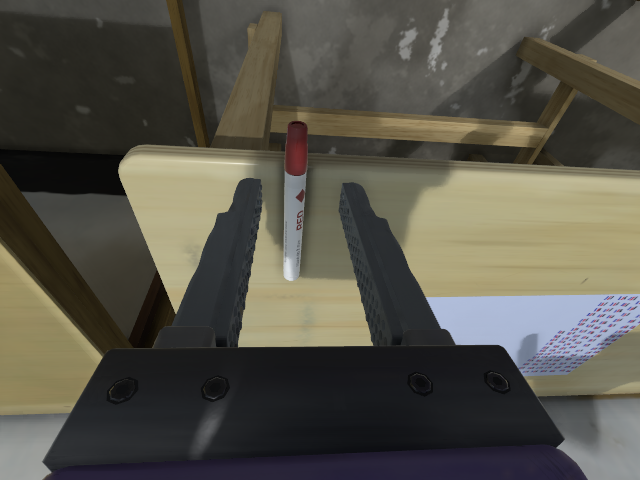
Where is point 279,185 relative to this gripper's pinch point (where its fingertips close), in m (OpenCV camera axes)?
(-0.018, -0.013, 0.046)

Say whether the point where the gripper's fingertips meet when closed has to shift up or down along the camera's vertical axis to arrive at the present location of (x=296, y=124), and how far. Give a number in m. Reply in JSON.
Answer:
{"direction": "up", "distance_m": 0.042}

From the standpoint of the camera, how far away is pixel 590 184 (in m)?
0.228

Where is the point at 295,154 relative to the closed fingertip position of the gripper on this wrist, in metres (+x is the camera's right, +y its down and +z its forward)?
(-0.004, -0.026, 0.016)

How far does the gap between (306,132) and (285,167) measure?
2.6cm

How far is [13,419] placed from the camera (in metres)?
0.463

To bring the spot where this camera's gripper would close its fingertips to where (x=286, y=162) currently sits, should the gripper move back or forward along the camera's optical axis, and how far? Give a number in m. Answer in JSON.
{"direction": "forward", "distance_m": 0.023}

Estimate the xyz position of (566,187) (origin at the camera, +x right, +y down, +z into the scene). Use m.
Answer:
(0.179, -0.038, 0.229)

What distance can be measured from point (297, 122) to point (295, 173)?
2.9 centimetres

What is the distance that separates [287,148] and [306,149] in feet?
0.036

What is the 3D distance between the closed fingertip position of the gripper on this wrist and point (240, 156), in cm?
6.2

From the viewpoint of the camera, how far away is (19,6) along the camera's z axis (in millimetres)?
721

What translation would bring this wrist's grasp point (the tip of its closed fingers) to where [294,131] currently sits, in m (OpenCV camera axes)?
(-0.004, -0.036, 0.008)

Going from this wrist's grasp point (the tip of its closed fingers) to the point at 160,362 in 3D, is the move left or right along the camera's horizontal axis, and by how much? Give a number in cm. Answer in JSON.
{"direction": "left", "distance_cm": 2.0}

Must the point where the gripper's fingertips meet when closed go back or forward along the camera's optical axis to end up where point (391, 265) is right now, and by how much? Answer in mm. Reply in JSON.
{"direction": "back", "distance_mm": 61}

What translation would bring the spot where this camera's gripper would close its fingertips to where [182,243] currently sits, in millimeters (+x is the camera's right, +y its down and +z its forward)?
(-97, 26, 79)

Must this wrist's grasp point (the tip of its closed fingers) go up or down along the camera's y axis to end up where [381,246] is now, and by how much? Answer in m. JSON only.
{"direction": "down", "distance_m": 0.026}

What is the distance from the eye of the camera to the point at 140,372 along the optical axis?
5.6cm

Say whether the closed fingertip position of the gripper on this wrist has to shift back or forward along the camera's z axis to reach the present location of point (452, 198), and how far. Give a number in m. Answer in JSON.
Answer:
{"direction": "forward", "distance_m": 0.063}

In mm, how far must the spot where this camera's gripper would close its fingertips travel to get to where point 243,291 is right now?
76
